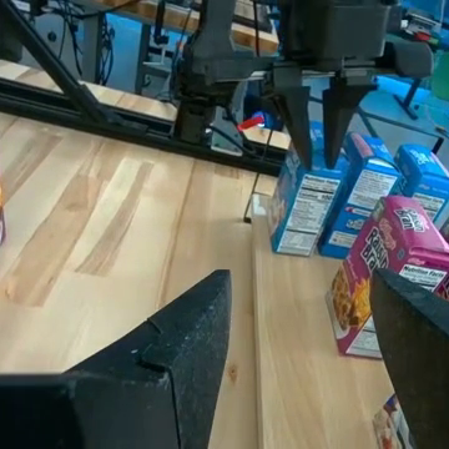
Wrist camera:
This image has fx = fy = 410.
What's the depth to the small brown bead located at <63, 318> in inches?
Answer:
can't see any small brown bead
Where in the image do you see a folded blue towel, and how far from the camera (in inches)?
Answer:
not in the image
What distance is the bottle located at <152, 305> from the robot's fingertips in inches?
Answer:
not found
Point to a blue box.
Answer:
<306, 212>
